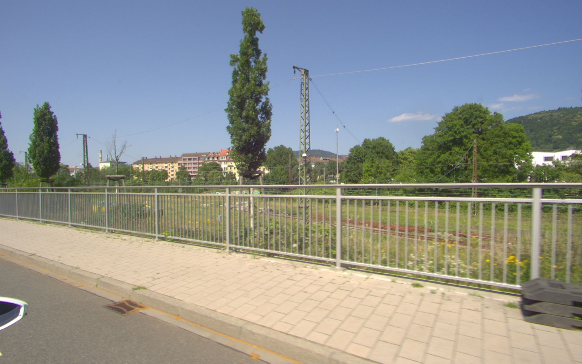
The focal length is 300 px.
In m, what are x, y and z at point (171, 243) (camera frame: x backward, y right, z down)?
(-7.11, -2.87, 1.28)

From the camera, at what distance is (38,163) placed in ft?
50.3

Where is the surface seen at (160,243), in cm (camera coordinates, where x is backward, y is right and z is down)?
(-704, -309, 128)

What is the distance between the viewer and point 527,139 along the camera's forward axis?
67.7 meters

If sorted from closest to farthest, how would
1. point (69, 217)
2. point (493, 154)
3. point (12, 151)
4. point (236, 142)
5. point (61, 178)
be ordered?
1. point (236, 142)
2. point (69, 217)
3. point (61, 178)
4. point (12, 151)
5. point (493, 154)

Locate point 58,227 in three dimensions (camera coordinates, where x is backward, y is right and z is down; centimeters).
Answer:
(-977, -765, 128)

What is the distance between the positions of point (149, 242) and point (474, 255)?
113 feet

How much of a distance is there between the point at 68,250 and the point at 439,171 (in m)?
78.5

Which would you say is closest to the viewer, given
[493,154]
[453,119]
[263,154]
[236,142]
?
[236,142]

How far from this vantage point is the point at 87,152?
51.5 meters

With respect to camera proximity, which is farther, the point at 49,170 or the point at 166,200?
the point at 49,170

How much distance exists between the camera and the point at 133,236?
8125mm

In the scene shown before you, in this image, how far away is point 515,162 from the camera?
6722 centimetres

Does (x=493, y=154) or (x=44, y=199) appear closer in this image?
(x=44, y=199)

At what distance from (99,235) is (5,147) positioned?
1779 cm

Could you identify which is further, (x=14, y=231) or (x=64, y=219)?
(x=64, y=219)

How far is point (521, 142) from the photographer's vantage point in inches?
2708

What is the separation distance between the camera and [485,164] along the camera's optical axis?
66.4 metres

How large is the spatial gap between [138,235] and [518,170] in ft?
257

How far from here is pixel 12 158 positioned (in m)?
19.7

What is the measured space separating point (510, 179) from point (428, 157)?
18.3 m

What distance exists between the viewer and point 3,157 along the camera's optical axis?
19.2 meters

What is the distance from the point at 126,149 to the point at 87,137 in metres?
49.3
